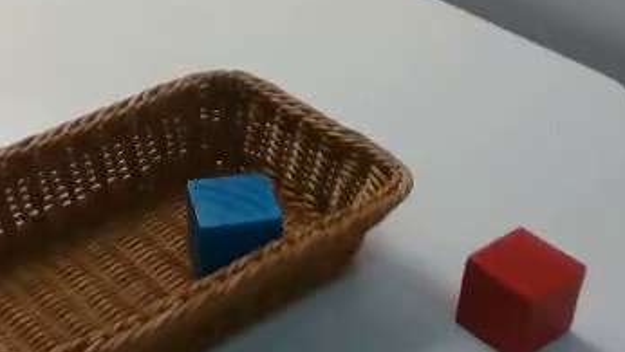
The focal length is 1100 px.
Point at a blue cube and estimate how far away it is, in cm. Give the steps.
Pixel: (232, 210)
Endpoints: (188, 228), (282, 219)
Apparent size = √((282 − 188)² + (228 − 219)²) = 94 px
Physical size ≈ 5.4 cm
Depth = focal length × physical size / apparent size = 1100 × 5.4 / 94 = 63.2 cm
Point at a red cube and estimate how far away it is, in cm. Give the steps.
Pixel: (521, 282)
Endpoints: (466, 263), (570, 325)
Apparent size = √((570 − 466)² + (325 − 263)²) = 121 px
Physical size ≈ 7.3 cm
Depth = focal length × physical size / apparent size = 1100 × 7.3 / 121 = 66.4 cm
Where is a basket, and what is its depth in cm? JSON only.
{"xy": [38, 255], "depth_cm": 68.8}
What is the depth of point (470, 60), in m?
0.930
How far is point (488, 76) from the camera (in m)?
0.908
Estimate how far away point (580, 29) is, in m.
0.972
